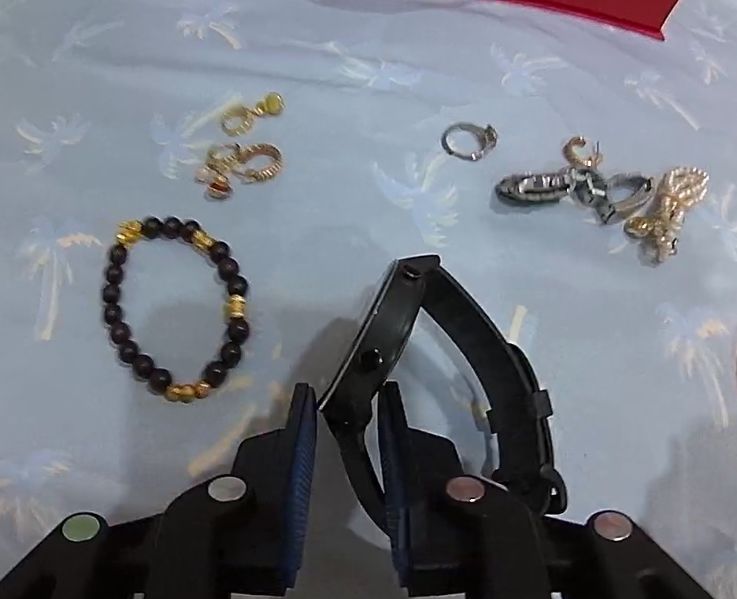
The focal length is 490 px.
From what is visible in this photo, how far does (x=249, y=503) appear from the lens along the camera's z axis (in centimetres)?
7.7

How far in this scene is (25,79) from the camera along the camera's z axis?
21.4 centimetres

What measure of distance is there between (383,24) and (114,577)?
0.888 feet

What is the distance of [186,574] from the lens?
0.191ft

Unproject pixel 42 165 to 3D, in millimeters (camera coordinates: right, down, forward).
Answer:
(-155, -62, 187)

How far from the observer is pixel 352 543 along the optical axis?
134 millimetres

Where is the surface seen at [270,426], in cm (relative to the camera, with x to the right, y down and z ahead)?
(-3.1, 4.0, 14.8)

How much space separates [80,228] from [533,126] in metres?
0.208

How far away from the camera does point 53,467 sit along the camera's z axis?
134 mm

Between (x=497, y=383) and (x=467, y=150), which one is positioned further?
(x=467, y=150)

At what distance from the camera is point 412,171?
19.4cm

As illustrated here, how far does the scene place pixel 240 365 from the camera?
15.6 cm

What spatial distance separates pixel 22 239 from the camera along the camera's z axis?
0.556 feet

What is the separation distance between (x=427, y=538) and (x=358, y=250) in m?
0.119

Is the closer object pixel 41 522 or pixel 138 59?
pixel 41 522

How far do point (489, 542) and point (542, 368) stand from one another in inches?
4.08

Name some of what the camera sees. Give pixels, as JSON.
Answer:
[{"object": "black watch", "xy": [464, 356]}, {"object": "silver ring", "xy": [466, 142]}]

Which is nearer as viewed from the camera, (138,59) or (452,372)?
(452,372)
